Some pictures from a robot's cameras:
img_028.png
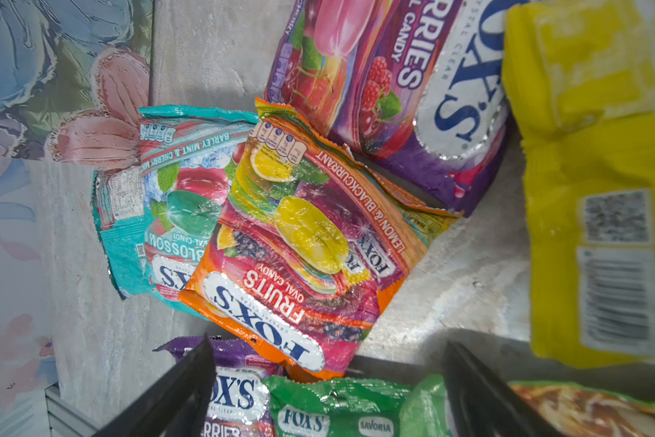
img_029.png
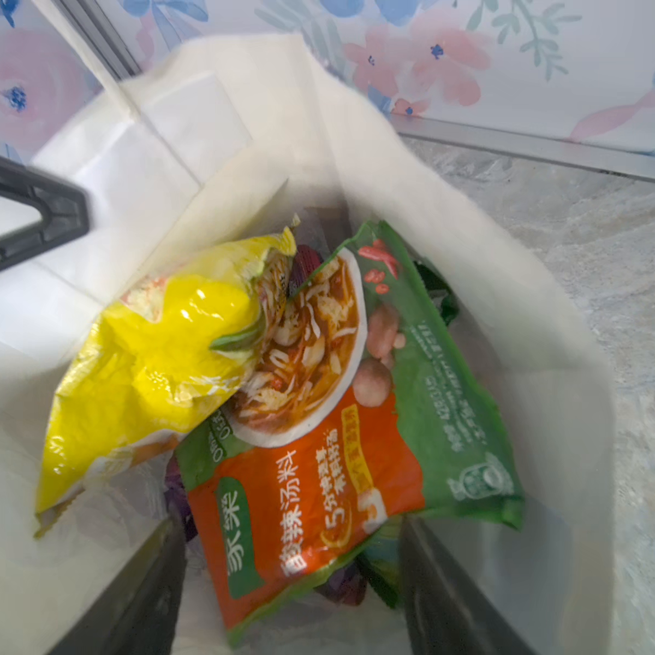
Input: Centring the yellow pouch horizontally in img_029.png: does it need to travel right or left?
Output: right
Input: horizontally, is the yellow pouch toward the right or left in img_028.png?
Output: right
